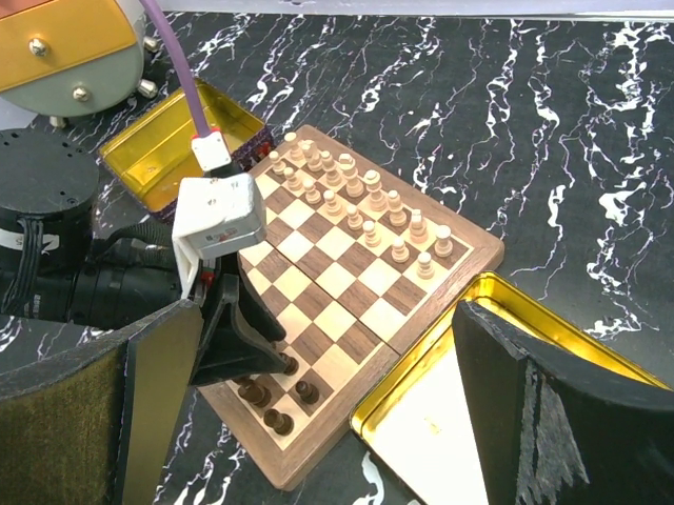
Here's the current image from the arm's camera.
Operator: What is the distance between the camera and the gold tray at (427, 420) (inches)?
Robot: It's roughly 14.5 inches from the lens.
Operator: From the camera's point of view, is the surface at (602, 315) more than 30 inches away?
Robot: nope
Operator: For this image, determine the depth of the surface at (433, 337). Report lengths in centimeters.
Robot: That's 38.5 centimeters.
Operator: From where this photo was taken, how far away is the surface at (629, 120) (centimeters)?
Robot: Somewhere near 48.0 centimeters.
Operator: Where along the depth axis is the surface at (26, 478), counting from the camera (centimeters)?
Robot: It's 6.9 centimeters away.
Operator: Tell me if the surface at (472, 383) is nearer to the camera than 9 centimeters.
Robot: nope
